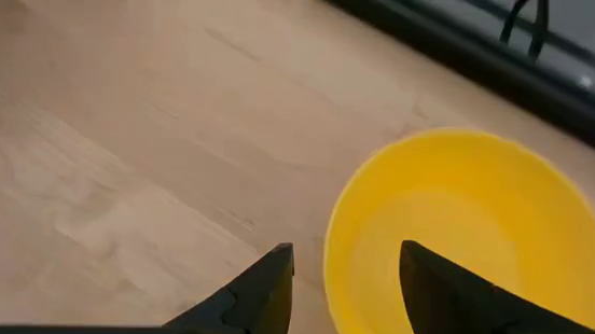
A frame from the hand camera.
Prompt: Lateral shift needed to align the end effector with the yellow bowl near (470, 248) in meters?
Response: right by 0.078 m

Prompt: With 0.04 m more along my pointing direction, would I still be short of the yellow bowl near (470, 248)? Reply YES or NO.
Response: YES

